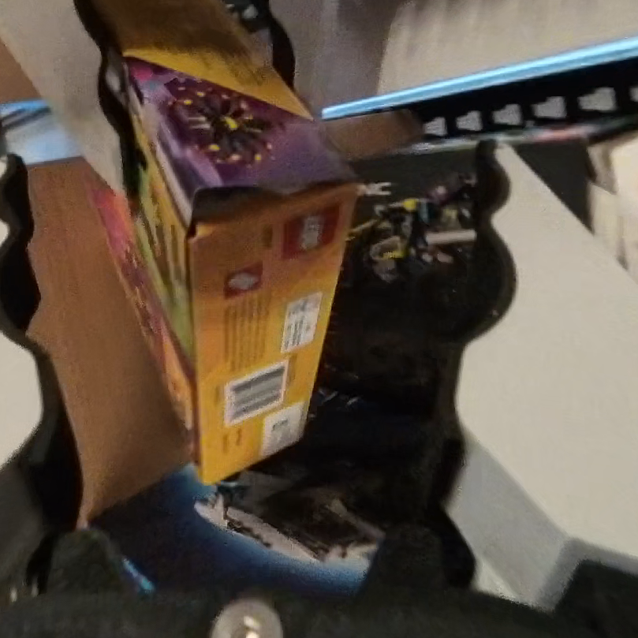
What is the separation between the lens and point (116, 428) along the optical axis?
1.119ft

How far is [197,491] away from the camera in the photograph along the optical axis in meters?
0.344

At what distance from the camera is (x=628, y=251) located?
0.257 meters

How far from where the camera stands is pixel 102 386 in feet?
1.090

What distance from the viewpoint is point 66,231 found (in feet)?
1.004

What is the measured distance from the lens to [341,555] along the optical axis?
0.277m

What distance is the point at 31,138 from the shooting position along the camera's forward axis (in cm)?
31.1
